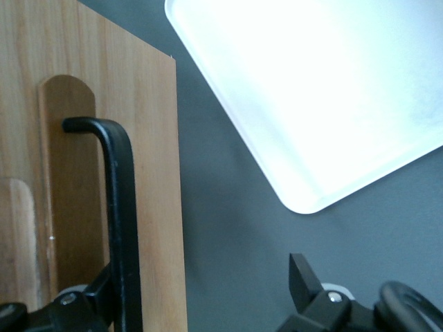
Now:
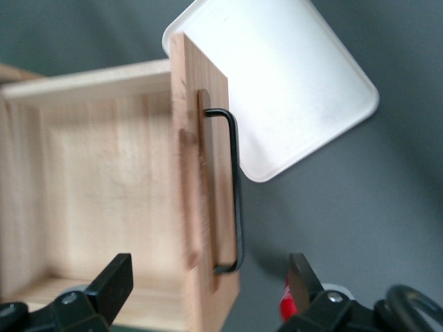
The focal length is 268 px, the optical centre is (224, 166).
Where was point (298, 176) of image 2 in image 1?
[368, 208]
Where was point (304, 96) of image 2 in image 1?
[384, 81]
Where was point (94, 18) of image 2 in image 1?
out of view
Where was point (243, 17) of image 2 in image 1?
out of view
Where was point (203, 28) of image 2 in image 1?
out of view
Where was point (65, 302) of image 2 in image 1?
on the gripper
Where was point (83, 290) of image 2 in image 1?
on the gripper
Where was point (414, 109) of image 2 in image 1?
out of view
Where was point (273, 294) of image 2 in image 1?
out of view
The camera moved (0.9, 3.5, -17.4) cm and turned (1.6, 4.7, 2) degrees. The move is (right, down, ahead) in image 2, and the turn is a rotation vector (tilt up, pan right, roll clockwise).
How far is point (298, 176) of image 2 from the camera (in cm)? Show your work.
In image 1: (368, 208)
Lens distortion: small
Without the rotation = (368, 208) rotated by (-1.6, -4.7, -2) degrees = (343, 209)
Disparity in x = 343 - 298 = 45 px
Pixels from centre = 343 - 224 = 119 px
Depth = (focal length * move right - pixels from centre * move ahead) / disparity = (268 * 0.9 - 119 * (-17.4)) / 45 = (241.2 - (-2070.6)) / 45 = 2311.8 / 45 = 51.4 cm
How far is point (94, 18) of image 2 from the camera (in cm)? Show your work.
In image 1: out of view, so can't triangulate
Depth ≈ 64.4 cm
